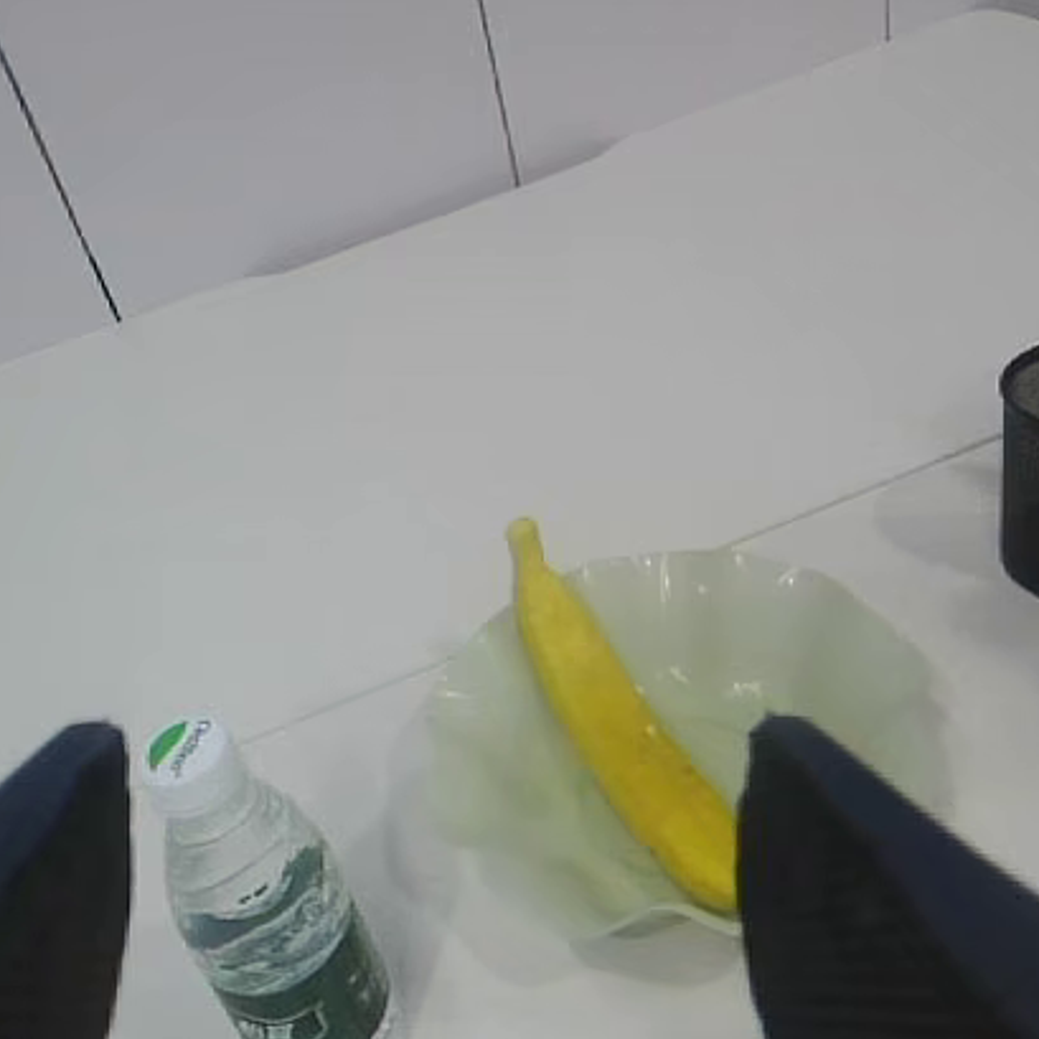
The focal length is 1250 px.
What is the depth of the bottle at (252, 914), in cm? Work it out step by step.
Real size ~ 5.6 cm
Edge pixels: (188, 947), (336, 873)
Size in the image = sqrt((336 - 188)**2 + (947 - 873)**2) = 165 px
Depth = focal length * real size / size in the image = 1250 * 5.6 / 165 = 42.4 cm
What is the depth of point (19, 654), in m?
0.77
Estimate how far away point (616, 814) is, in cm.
55.8
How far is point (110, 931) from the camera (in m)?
0.11
